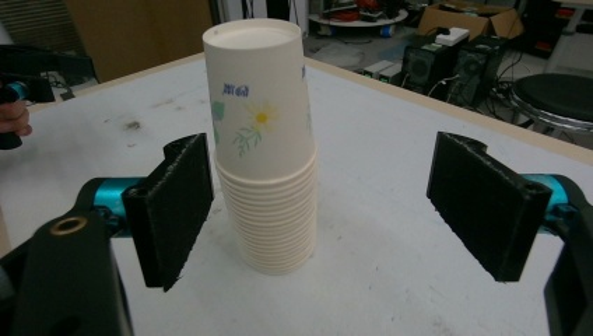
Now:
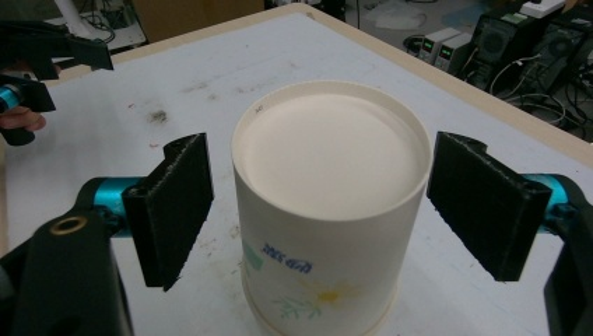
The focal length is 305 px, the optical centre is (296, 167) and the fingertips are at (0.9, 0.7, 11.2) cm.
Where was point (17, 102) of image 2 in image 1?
[24, 95]
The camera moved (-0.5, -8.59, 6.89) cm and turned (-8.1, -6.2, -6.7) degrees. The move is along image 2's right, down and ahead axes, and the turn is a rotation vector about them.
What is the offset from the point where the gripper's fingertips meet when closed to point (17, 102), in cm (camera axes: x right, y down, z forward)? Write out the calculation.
Match in image 1: (24, 95)
Lens distortion: small
Without the rotation = (24, 95) rotated by (8.1, 6.2, 6.7) degrees = (79, 27)
Disparity in y = 27 − 102 = -75 px
Pixels from centre = 27 − 167 = -140 px
Depth = (focal length × move down − pixels from centre × move ahead) / disparity = (305 × (-8.59) − (-140) × 6.89) / (-75) = (-2619.95 − (-964.6)) / (-75) = -1655.35 / (-75) = 22.1 cm
Right of the camera ≈ -20.4 cm
Down from the camera ≈ -4.7 cm
Offset = (right, down, depth) − fingertips = (-20.4, -4.7, 22.1) − (0.9, 0.7, 11.2) = (-21.3, -5.4, 10.9) cm
Between the fingers? no
